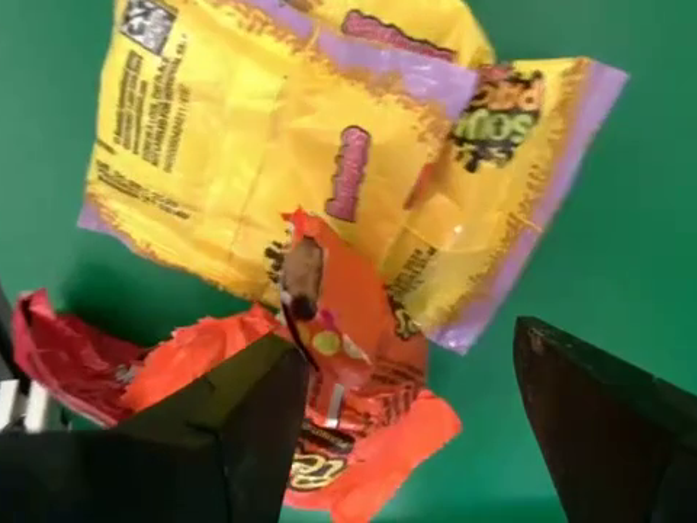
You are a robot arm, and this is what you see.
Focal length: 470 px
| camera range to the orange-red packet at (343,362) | 3.9in |
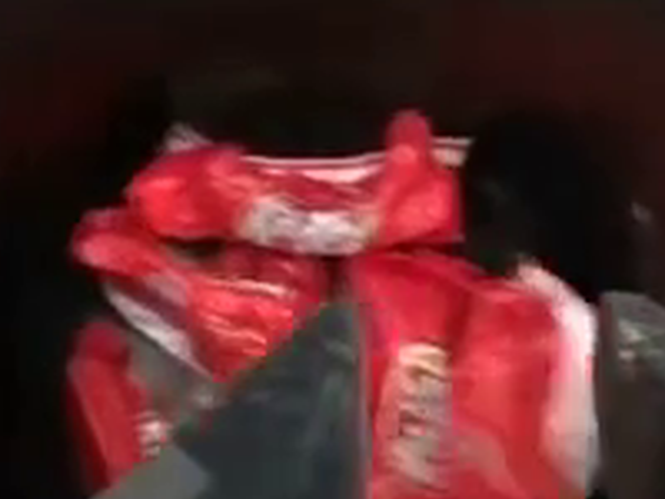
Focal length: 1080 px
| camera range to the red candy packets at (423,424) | 10.1in |
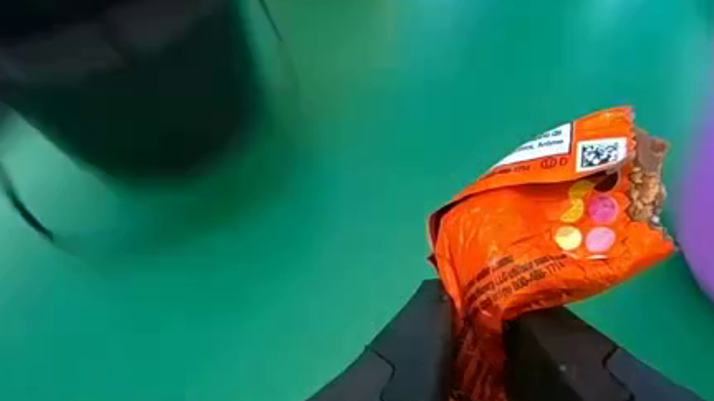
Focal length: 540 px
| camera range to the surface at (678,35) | 16.0in |
